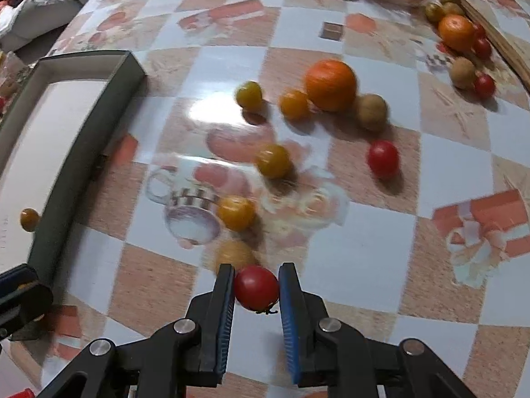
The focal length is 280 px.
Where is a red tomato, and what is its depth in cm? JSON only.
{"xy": [255, 285], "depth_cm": 11.0}
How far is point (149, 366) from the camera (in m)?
0.061
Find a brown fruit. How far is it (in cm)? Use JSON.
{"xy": [462, 71], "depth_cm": 15.9}
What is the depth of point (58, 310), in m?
0.192
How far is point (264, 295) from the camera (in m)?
0.108
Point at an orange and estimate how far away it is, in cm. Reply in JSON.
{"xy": [331, 82], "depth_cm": 16.4}
